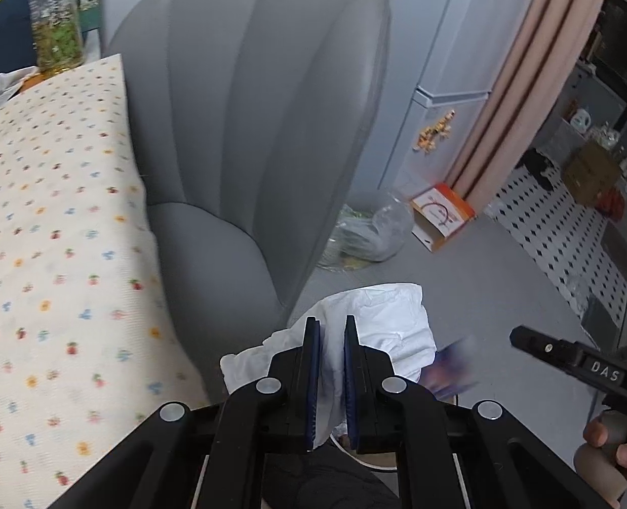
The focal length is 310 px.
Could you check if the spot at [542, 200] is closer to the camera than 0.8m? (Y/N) N
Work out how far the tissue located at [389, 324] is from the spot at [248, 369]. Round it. 0.07m
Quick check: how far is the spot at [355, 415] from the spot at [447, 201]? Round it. 1.29m
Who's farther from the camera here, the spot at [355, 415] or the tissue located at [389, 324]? the tissue located at [389, 324]
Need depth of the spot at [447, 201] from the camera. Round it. 1.20m
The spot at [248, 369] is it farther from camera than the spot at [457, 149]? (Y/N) N
